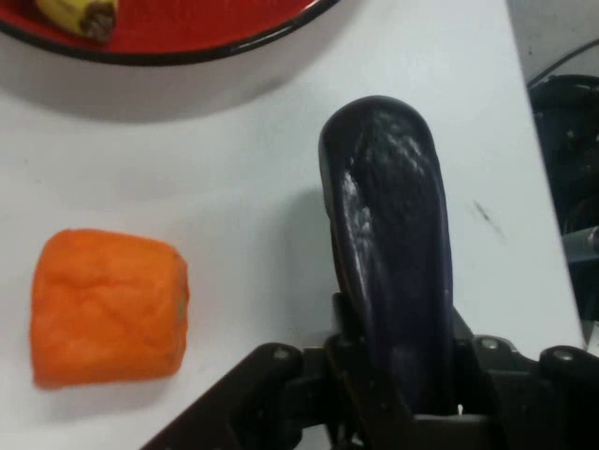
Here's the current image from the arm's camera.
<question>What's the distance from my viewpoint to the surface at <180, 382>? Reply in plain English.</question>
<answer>The z-distance from the camera to the surface at <180, 382> is 23.4 cm.</answer>
